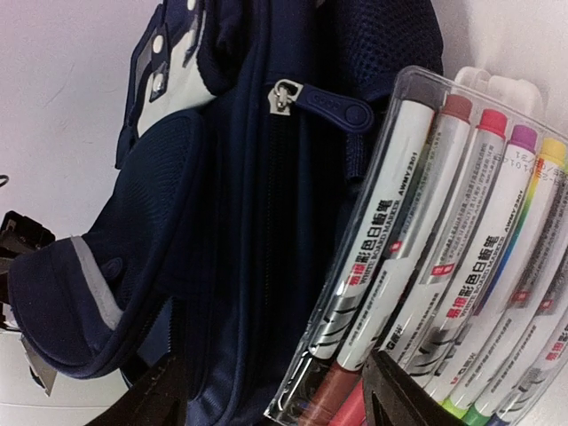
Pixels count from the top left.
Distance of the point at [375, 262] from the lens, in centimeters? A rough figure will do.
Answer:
around 10 cm
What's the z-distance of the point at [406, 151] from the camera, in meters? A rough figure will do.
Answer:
around 0.09 m
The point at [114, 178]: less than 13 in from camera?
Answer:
nope
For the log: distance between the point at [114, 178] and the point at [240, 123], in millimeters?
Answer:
around 636 mm
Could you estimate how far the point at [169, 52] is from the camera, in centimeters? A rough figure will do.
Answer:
around 18 cm
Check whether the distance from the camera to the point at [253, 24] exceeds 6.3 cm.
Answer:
yep
